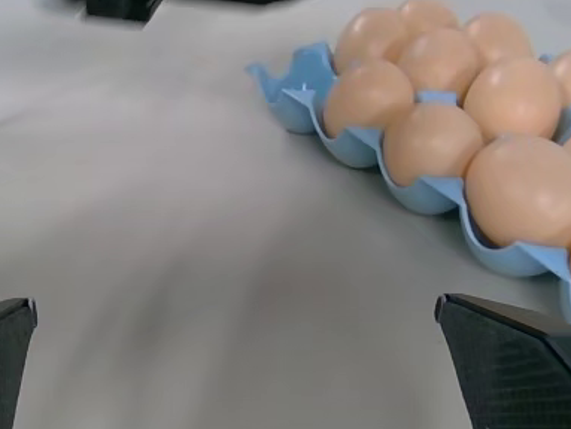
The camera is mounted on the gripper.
how far away is the point at <200, 396> from the camera in this shot
Measure in centimeters. Tell me briefly.
Answer: 19.8 centimeters.
Find the distance between the point at <558, 239> and the point at <200, 396>. Measure in centimeters. Tell me briefly.
Answer: About 14.9 centimeters apart.
whether the point at <428, 37> is farther from the viewer than the point at <448, 130>
True or false?
Answer: true
Between the point at <197, 380> and the point at <108, 271>, how far is it (centimeters)? Tell me briefly.
Answer: Just about 6.9 centimeters.
Determine whether the point at <197, 380> is located at a distance greater than 31 centimeters from the camera. True or false?
Answer: false
In this picture, how far from the camera is the point at <264, 294> (centimeters)? Tell me briefly.
Answer: Approximately 23.8 centimeters.
Say the depth of the point at <108, 271>. Measure in centimeters. Tell me briefly.
Answer: About 24.3 centimeters.
